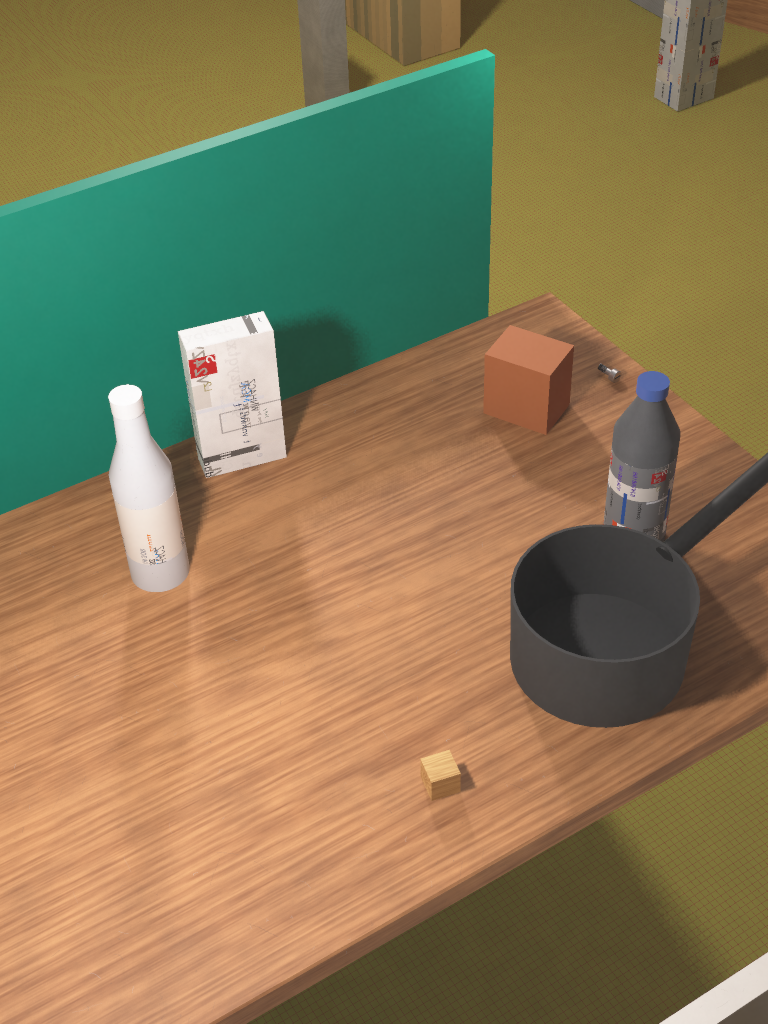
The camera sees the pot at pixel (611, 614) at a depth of 1.40 meters.
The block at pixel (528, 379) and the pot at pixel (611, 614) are 0.30 meters apart.
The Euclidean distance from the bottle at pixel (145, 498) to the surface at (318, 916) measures 0.42 meters.
